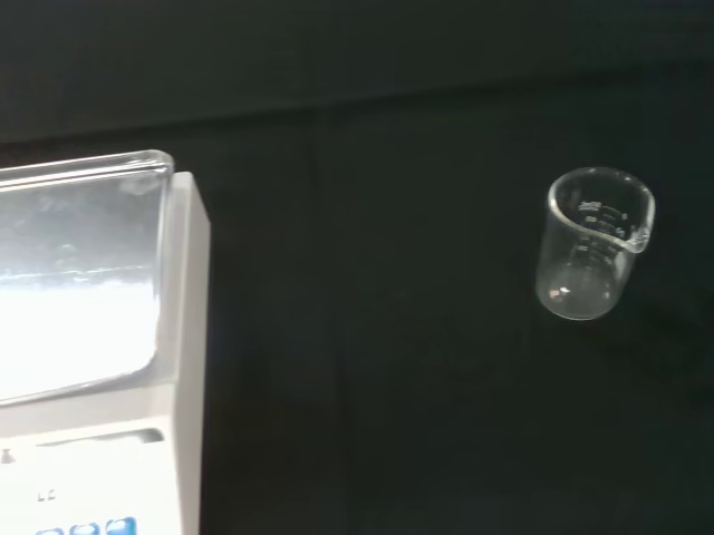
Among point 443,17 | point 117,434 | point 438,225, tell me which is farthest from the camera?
point 443,17

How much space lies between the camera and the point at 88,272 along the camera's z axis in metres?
0.357

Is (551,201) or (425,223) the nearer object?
(551,201)

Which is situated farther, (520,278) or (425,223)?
(425,223)

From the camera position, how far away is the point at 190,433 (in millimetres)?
339

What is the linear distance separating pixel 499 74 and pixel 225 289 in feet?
0.988

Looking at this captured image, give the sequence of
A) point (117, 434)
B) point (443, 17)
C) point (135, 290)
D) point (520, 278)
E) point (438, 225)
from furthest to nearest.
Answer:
point (443, 17), point (438, 225), point (520, 278), point (135, 290), point (117, 434)

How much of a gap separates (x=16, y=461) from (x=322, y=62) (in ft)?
1.341

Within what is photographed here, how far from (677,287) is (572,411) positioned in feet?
0.378

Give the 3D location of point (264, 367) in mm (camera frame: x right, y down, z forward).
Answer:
(-55, 58, 396)

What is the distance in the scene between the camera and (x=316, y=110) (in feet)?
1.811

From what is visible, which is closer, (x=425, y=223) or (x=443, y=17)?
(x=425, y=223)

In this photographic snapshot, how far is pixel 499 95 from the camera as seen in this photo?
55.4 centimetres

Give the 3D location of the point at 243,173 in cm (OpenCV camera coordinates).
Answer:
(-8.6, -7.1, 50.7)

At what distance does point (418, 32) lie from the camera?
0.619 metres

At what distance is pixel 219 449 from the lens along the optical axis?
36.4 centimetres

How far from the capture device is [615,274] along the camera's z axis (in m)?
0.379

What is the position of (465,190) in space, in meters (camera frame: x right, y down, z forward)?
(0.075, -0.056, 0.484)

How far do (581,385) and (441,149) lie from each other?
8.41 inches

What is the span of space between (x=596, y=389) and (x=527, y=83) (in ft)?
0.944

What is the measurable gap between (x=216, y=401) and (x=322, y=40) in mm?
369

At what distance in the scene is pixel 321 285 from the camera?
1.421ft

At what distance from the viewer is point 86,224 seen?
0.379m
